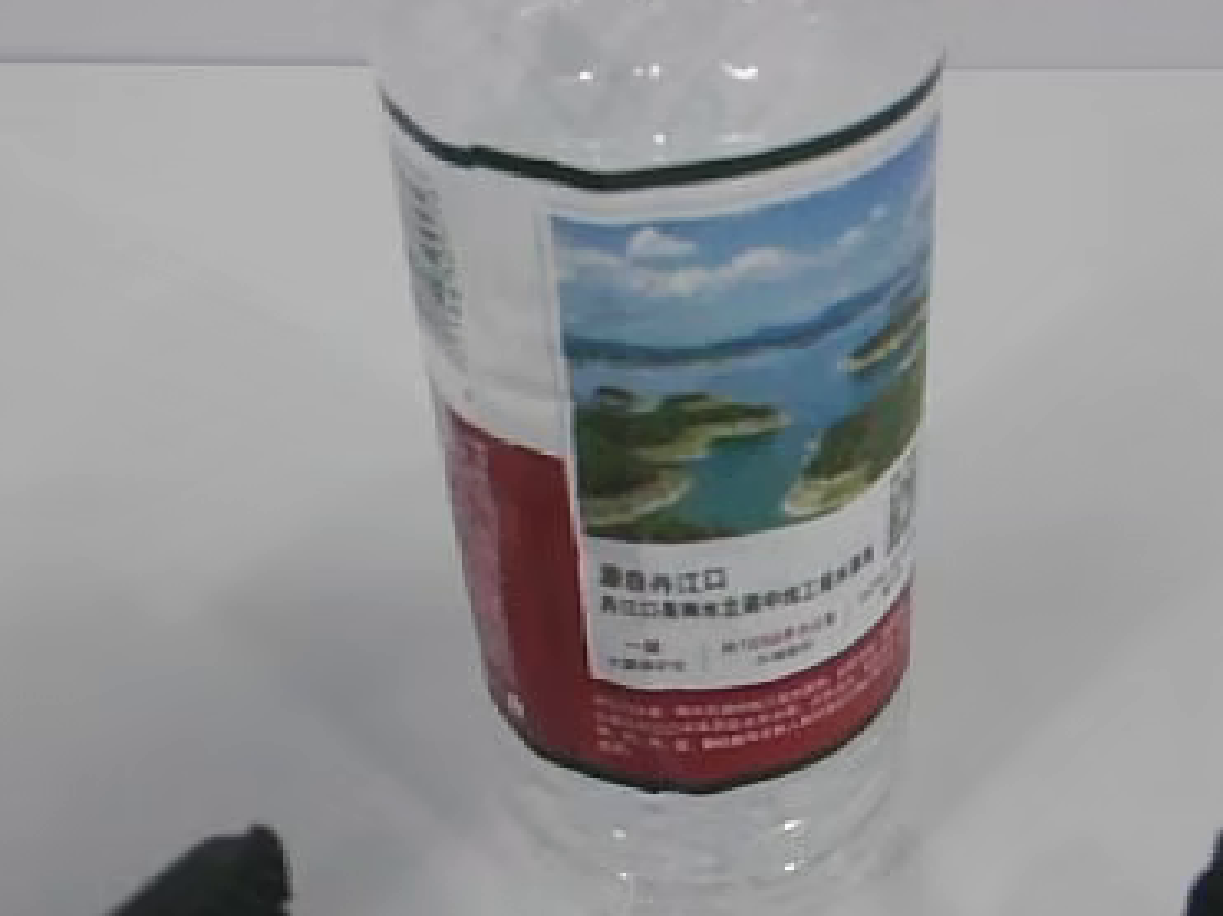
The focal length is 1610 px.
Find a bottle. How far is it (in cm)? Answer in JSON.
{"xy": [654, 44], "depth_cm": 15.4}
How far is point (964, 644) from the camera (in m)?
0.284
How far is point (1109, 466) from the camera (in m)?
0.322
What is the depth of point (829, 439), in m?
0.182
